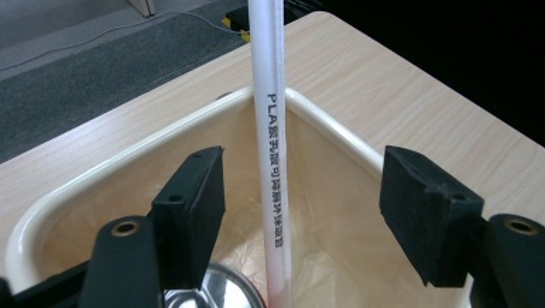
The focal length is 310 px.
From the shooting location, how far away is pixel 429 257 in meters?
0.075

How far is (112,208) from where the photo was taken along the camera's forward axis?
0.526 ft

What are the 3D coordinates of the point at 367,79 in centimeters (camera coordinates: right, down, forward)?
(12.8, -10.0, 40.6)

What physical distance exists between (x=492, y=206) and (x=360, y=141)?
241mm

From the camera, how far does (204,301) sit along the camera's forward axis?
113 mm

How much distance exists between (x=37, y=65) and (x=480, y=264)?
1632 millimetres

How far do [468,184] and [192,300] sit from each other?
0.322 metres

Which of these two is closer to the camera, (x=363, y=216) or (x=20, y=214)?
(x=363, y=216)

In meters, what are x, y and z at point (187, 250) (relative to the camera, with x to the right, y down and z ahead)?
(-0.020, 0.023, 0.072)

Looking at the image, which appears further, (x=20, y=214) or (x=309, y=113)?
(x=20, y=214)

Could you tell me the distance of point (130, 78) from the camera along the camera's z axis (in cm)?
126.5

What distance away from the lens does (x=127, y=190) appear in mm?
160

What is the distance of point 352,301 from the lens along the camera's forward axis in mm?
250

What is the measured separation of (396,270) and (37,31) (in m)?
1.771

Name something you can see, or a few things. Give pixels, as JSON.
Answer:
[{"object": "straw", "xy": [274, 163]}]

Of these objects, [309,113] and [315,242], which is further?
[315,242]

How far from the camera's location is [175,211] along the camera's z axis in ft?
0.229

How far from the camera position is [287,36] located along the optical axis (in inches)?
17.65
